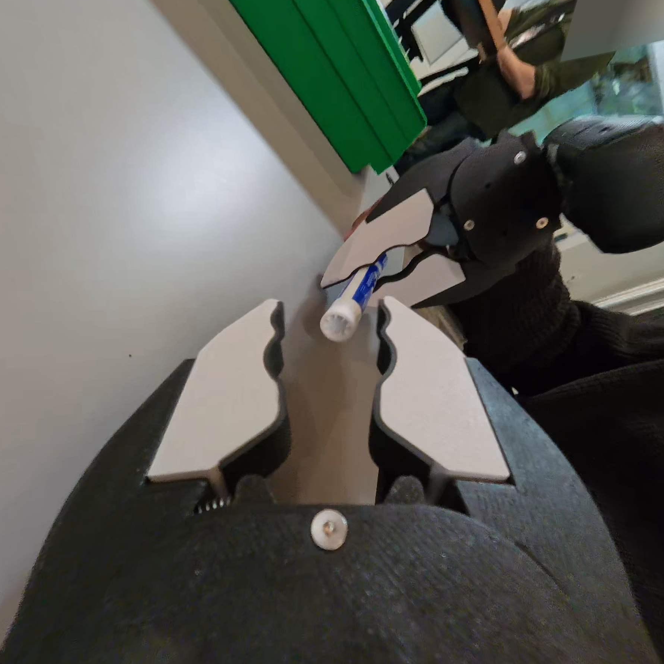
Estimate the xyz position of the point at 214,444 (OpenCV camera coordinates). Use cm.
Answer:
(-2.6, 2.5, 6.9)

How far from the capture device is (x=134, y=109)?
15.9 centimetres

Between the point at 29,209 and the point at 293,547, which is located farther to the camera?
the point at 29,209

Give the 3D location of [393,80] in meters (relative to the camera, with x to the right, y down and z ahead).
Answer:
(0.063, -0.255, 0.300)

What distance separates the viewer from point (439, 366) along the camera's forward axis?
9.0 centimetres

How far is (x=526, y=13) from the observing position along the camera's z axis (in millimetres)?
1383

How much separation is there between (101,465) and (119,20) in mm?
247

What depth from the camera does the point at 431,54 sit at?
14.214 feet

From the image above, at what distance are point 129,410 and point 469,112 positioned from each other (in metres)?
2.01

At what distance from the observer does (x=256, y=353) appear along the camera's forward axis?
95mm

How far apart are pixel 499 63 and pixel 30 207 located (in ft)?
6.39

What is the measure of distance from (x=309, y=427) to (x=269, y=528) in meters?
0.13

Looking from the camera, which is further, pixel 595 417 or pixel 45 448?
pixel 595 417

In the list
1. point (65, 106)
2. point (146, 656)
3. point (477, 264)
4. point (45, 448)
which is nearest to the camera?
point (146, 656)

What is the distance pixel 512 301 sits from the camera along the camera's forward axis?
322 mm

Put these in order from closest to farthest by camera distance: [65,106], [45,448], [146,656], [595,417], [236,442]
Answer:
[146,656], [236,442], [45,448], [65,106], [595,417]

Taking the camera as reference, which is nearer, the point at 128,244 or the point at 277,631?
the point at 277,631

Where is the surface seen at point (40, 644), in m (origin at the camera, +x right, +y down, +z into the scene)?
(-0.040, 0.043, 0.043)

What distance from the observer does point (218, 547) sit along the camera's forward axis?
4.9 cm

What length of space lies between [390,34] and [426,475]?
580 mm

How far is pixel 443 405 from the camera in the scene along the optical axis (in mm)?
78

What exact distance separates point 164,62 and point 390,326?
0.750ft

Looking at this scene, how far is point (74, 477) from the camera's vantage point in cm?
9.5
